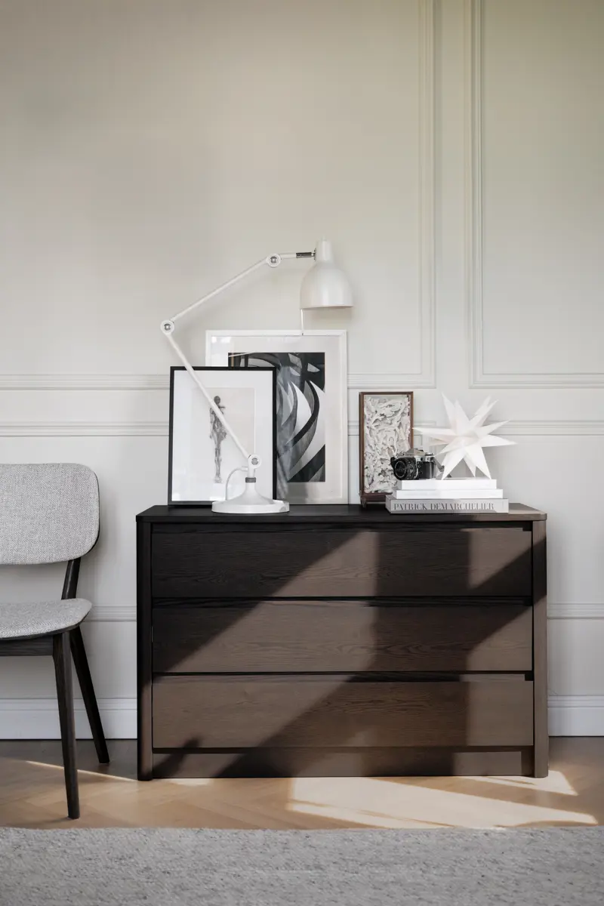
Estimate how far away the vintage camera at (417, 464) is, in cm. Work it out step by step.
Opposite edges: (390, 465), (437, 463)
Physical size ≈ 13.3 cm
Size in the image = √((437 − 390)² + (465 − 463)²) = 47 px
Focal length ≈ 1180 px
Depth = focal length × physical size ÷ size in the image = 1180 × 13.3 ÷ 47 = 333.9 cm
